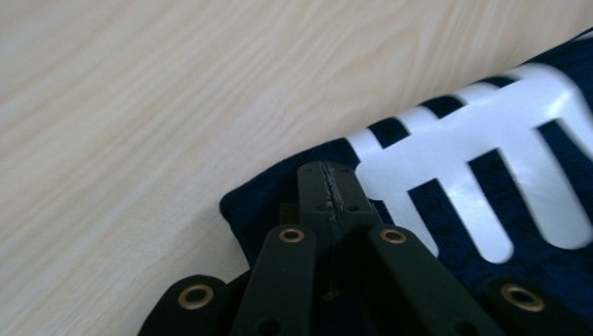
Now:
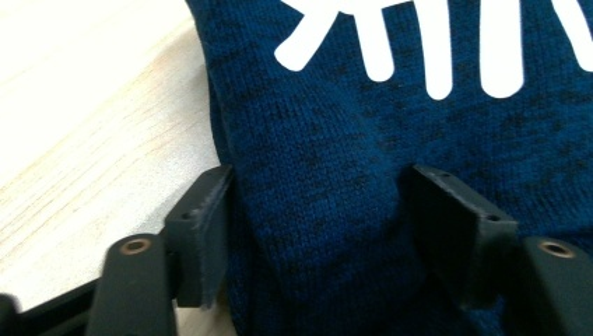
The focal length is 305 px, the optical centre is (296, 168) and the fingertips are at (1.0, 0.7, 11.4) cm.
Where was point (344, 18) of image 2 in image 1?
[340, 144]
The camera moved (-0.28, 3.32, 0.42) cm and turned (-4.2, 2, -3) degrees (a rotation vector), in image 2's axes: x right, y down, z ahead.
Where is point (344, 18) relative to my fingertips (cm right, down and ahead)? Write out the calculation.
In image 1: (340, 144)
Lens distortion: small
Corrected for the turn = (340, 144) rotated by (4.2, -2, 3) degrees = (331, 124)
Shift in y = 124 - 18 = 106 px
Pixels from centre = 124 - 168 = -44 px
Depth = (focal length × move down - pixels from centre × move ahead) / shift = (305 × 3.32 - (-44) × 0.42) / 106 = (1012.6 - (-18.48)) / 106 = 1031.08 / 106 = 9.7 cm
Right of the camera = (x - centre x) × depth / focal length = (344 - 296) × 9.7 / 305 = 1.5 cm
Down from the camera = (y - centre y) × depth / focal length = (18 - 168) × 9.7 / 305 = -4.8 cm
Offset = (right, down, depth) - fingertips = (1.5, -4.8, 9.7) - (1.0, 0.7, 11.4) = (0.5, -5.5, -1.7) cm
Between the fingers? no
